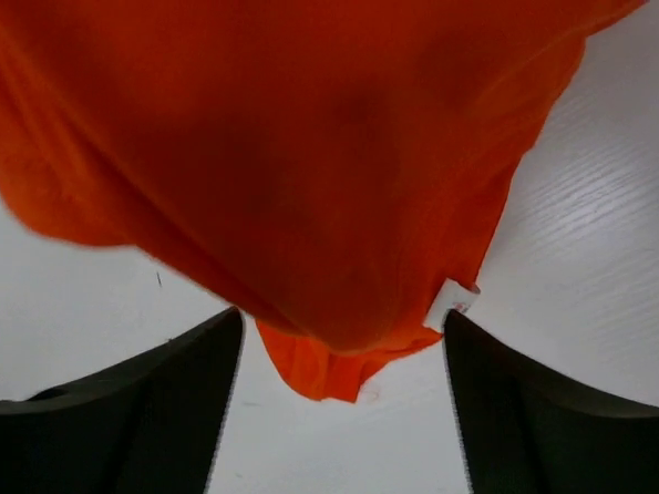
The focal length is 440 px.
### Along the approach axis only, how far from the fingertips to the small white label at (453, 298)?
Roughly 0.019 m ahead of the tips.

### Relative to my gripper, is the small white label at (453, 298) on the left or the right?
Looks like right.

